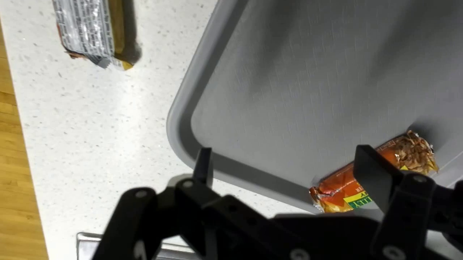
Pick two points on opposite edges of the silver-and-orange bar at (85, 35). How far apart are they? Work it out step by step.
Real size: about 4.3 cm
Endpoints: (60, 39), (124, 29)
Size in pixels = sqrt((124 - 60)^2 + (39 - 29)^2) = 65 px
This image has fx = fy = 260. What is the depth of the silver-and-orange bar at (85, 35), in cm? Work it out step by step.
Depth = focal length * real size / size in pixels = 260 * 4.3 / 65 = 17.2 cm
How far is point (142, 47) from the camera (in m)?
0.214
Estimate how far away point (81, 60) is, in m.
0.220
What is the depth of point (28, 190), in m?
1.589
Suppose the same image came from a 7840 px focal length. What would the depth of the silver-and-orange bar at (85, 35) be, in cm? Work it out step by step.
Depth = focal length * real size / size in pixels = 7840 * 4.3 / 65 = 518.6 cm
